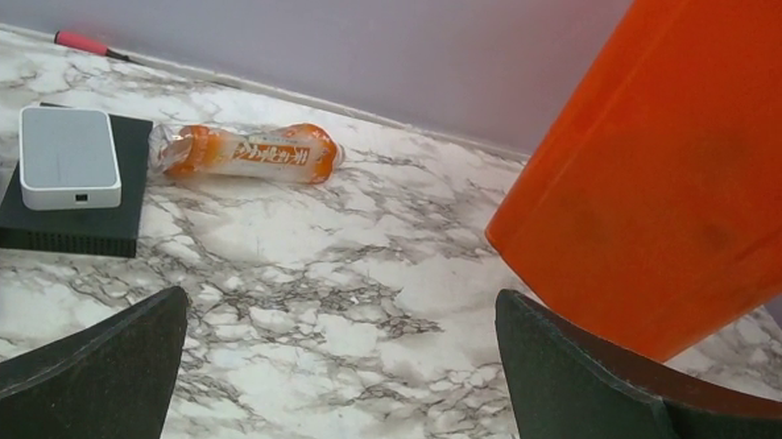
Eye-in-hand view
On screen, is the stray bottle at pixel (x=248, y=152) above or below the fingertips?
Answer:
above
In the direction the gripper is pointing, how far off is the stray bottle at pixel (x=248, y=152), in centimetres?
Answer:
29.3 centimetres
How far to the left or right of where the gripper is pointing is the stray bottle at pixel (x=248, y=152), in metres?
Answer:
left: 0.102 metres
